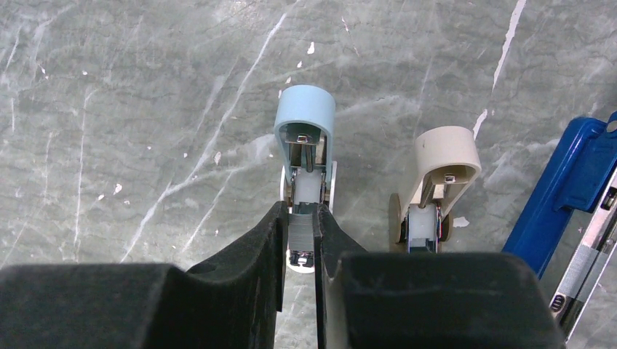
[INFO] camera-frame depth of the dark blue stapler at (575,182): 15.5 cm
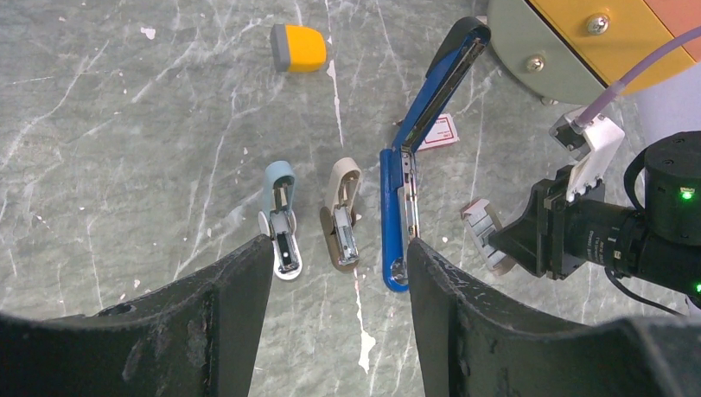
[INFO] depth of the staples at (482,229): 44.5 cm
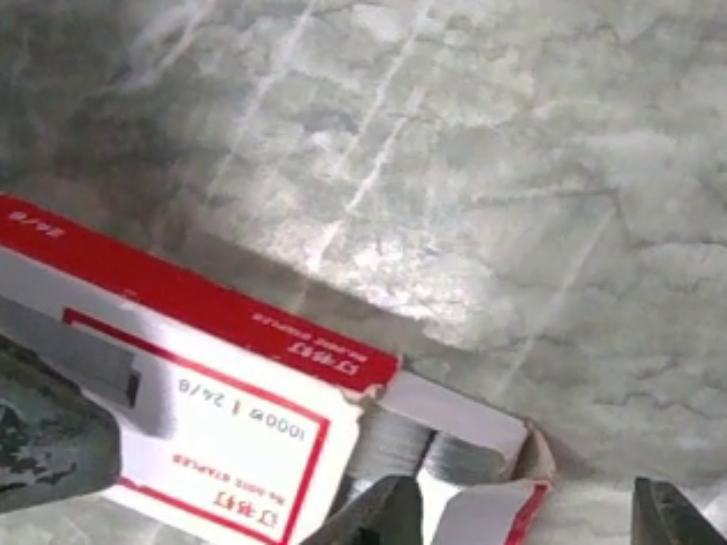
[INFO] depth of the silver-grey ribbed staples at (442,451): 15.3 cm
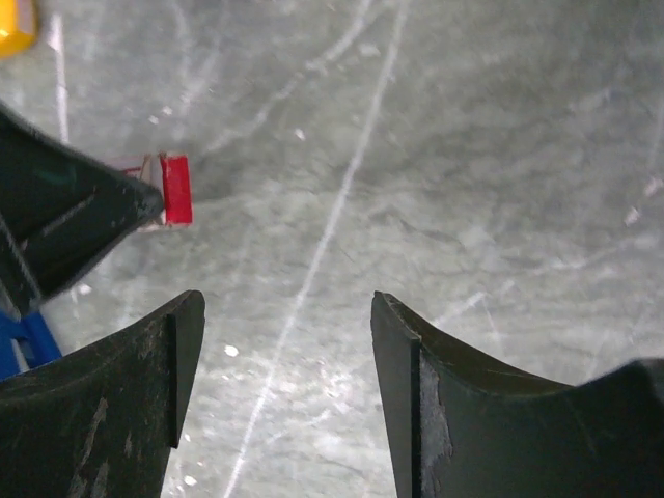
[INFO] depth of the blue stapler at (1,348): 26.9 cm
